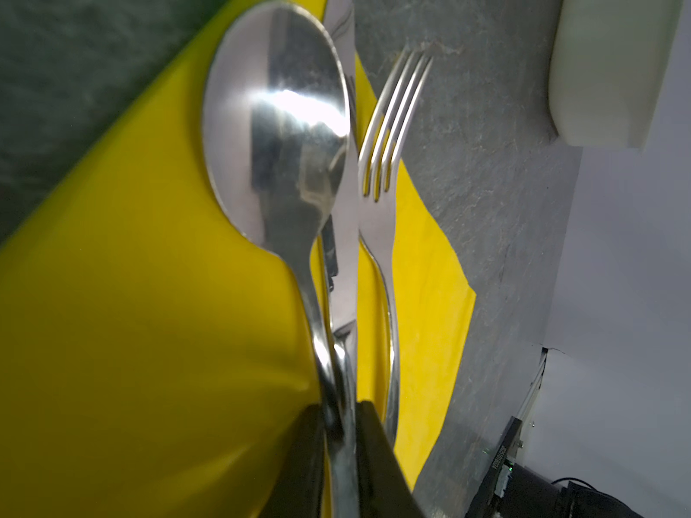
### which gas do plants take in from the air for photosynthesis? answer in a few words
carbon dioxide

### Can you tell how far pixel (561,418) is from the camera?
That's 62.7 cm.

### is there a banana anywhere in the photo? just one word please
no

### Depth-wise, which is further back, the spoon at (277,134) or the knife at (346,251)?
The knife.

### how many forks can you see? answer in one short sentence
there is one fork.

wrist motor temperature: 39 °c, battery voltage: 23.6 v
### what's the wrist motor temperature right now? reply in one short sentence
the wrist motor temperature is 39 °c.

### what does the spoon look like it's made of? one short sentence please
the spoon seems to be made of shiny metal.

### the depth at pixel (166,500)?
It's roughly 6.3 cm from the lens.

